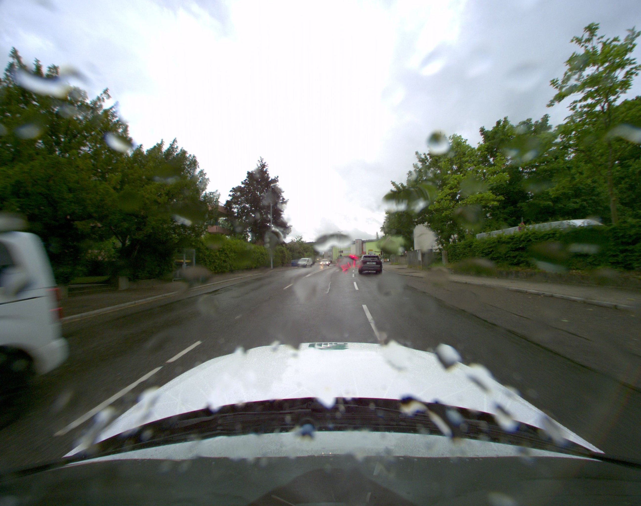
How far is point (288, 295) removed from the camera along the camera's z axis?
29.1 ft

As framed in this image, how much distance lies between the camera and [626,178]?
64.5ft

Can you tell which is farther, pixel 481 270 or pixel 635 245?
pixel 481 270

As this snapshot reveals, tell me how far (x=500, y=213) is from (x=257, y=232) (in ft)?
89.3

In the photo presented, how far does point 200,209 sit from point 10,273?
1024 centimetres

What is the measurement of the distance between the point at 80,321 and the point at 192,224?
33.9 feet

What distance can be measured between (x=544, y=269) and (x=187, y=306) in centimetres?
1415

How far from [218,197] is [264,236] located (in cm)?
1914

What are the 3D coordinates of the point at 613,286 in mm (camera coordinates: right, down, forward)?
(9213, 1111, 7662)

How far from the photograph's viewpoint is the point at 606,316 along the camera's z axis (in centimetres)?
536

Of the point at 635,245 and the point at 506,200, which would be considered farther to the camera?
the point at 506,200

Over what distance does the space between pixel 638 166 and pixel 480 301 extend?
2461 cm

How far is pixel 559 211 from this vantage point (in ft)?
56.7

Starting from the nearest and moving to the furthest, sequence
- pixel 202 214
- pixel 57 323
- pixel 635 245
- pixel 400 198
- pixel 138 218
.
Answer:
1. pixel 57 323
2. pixel 635 245
3. pixel 138 218
4. pixel 202 214
5. pixel 400 198

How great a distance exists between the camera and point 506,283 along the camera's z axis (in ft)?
32.8

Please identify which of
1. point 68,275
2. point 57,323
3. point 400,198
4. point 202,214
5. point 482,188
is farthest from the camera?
point 400,198

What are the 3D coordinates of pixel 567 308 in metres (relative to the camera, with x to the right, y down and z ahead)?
(6.10, 1.42, 6.02)

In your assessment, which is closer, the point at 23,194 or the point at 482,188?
the point at 23,194

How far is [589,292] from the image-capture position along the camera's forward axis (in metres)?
7.38

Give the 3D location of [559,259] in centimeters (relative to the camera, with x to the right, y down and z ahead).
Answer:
(948, 32, 969)

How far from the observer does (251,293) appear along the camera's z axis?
9.97m

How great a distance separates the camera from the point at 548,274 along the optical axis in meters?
9.77

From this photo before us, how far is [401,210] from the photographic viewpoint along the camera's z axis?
75.8ft
